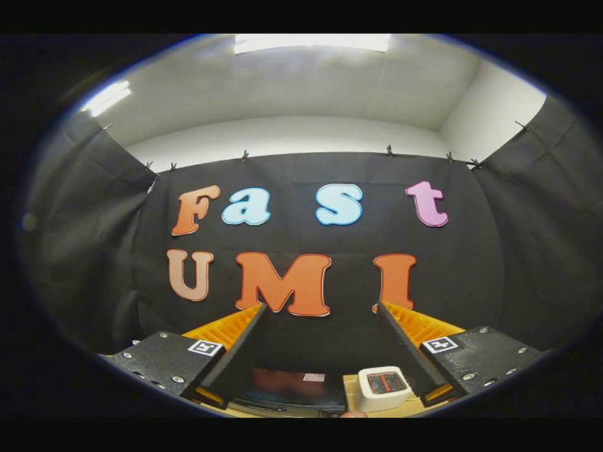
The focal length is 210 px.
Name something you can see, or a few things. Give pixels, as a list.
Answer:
- small white rounded block [384, 388]
- toaster oven [286, 389]
- pale wooden table [349, 384]

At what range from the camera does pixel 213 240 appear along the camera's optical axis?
0.817 meters

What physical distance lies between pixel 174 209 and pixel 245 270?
0.562m

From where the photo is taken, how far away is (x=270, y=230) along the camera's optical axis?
0.796 meters

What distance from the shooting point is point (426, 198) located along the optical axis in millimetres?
756

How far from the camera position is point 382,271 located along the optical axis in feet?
2.222

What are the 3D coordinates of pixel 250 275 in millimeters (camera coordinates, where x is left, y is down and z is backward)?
(193, 209, -736)

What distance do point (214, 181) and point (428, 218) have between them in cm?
99.0

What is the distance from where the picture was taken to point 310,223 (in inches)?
30.86

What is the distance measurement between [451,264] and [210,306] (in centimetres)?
99.0

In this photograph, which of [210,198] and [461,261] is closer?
[461,261]

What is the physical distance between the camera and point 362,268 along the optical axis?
0.692 meters

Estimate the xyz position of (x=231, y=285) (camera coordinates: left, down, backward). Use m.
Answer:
(0.277, 0.262, -0.737)

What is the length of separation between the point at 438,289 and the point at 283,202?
73.2 centimetres

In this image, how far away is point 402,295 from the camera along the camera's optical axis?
63.3 centimetres

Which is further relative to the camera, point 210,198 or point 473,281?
point 210,198

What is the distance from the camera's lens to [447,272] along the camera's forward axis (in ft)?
2.070

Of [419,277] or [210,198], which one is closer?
[419,277]
